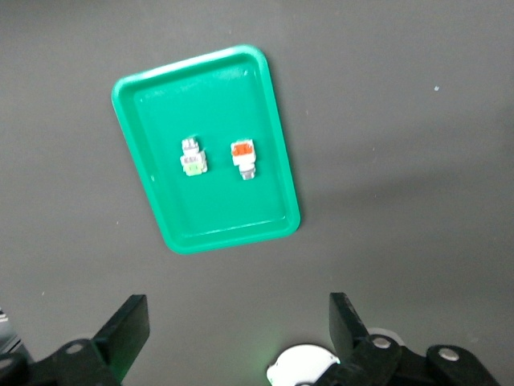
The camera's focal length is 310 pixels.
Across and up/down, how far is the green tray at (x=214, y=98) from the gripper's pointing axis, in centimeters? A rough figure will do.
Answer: 7 cm to the left / 20 cm up
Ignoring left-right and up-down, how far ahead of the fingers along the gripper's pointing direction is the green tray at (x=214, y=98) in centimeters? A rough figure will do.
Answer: roughly 38 cm
